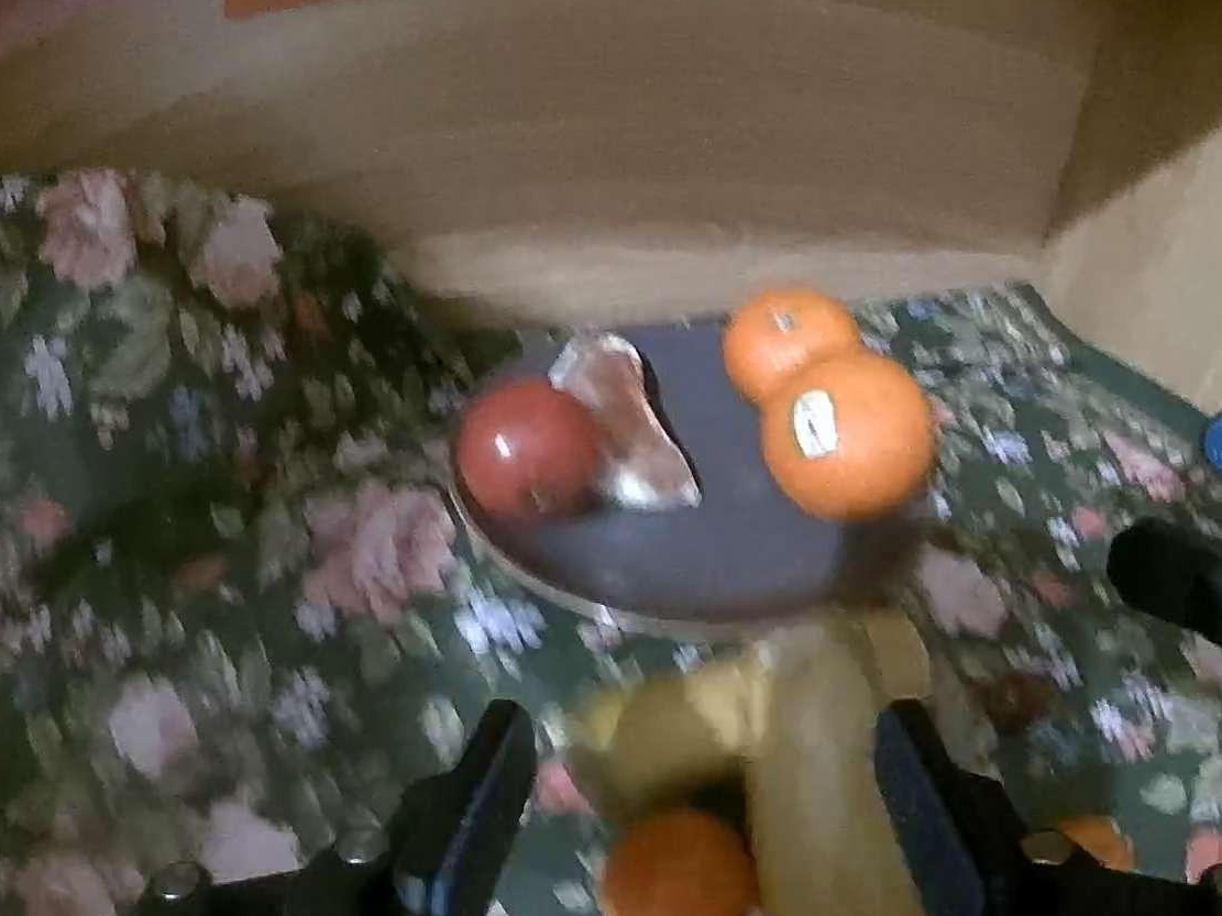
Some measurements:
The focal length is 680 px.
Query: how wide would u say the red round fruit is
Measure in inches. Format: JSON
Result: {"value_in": 1.9}
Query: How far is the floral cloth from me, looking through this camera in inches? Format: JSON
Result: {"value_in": 7.4}
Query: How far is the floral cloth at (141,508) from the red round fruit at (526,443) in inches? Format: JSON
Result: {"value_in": 6.2}
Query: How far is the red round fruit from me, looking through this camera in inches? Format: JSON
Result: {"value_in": 8.1}
